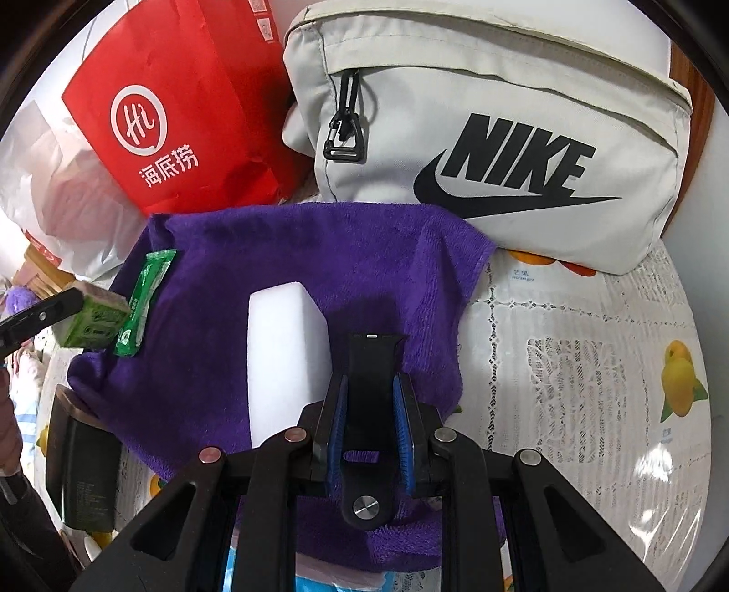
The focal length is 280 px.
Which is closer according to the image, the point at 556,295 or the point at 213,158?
the point at 556,295

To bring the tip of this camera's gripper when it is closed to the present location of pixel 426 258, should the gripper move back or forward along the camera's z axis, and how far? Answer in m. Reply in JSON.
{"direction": "forward", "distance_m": 0.029}

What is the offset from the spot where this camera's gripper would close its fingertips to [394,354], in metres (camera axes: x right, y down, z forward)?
(0.010, -0.016, 0.001)

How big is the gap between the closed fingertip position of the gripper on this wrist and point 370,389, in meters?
0.010

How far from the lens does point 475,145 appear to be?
0.425ft

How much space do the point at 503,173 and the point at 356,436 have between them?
6.19 inches

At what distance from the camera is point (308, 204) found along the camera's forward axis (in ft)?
0.644

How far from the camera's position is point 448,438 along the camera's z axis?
0.251 ft

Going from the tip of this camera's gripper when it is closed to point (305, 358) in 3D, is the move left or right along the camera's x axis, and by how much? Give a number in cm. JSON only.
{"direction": "left", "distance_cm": 2.9}

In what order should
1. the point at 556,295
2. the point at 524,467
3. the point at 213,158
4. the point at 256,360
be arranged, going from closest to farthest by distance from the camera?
1. the point at 524,467
2. the point at 256,360
3. the point at 556,295
4. the point at 213,158

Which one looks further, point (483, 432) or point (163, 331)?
point (163, 331)

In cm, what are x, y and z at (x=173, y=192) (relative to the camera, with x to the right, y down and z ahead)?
(-21.5, -12.8, 23.0)

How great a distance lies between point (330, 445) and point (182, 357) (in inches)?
6.94

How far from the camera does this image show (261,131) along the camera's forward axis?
0.191 metres

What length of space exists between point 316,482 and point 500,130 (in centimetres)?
17.8

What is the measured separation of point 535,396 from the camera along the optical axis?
13.7 cm

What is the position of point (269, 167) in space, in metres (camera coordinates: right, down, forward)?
(-0.091, -0.129, 0.218)

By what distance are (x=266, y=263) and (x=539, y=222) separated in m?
0.204

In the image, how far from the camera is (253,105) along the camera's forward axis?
17.2cm

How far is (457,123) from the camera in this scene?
0.410ft

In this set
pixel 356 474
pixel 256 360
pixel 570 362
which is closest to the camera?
pixel 356 474

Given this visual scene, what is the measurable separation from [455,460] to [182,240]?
306 mm

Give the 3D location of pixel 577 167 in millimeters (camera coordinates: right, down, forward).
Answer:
(122, -84, 116)

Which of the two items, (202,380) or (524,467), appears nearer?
(524,467)

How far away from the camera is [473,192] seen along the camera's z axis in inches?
5.92

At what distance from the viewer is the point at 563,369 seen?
14.1 centimetres

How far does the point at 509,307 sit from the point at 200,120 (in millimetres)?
281
